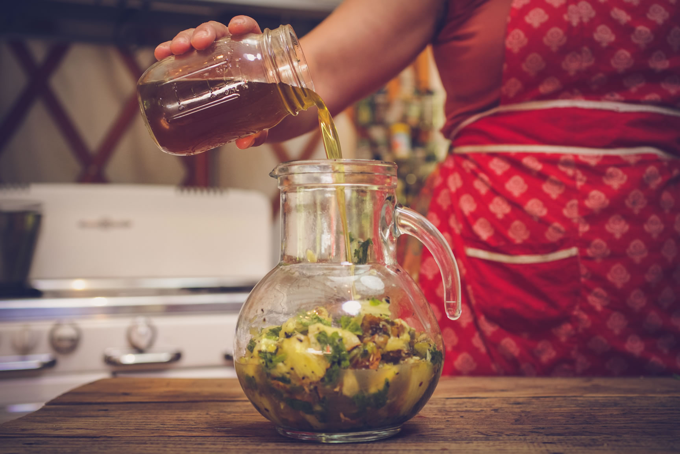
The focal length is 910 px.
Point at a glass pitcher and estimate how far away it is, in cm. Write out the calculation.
Pixel: (342, 308)
Edges: (334, 441), (352, 161)
Size in pixels = √((352 − 334)² + (441 − 161)²) = 281 px
Physical size ≈ 21.5 cm
Distance from the camera = focal length × physical size ÷ size in pixels = 910 × 21.5 ÷ 281 = 69.6 cm
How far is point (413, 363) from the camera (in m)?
0.682
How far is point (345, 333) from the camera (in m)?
0.668
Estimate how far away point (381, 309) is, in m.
0.693
